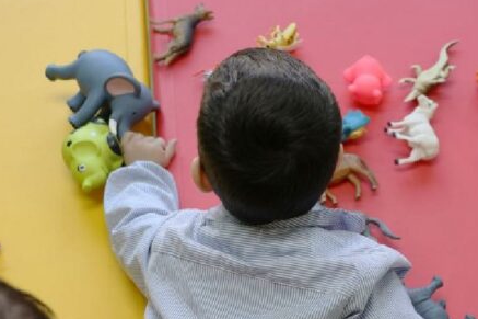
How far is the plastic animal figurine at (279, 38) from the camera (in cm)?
140.5
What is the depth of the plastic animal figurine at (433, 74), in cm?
136.7
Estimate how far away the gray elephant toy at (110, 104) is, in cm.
126.8
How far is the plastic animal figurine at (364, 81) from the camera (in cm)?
134.2
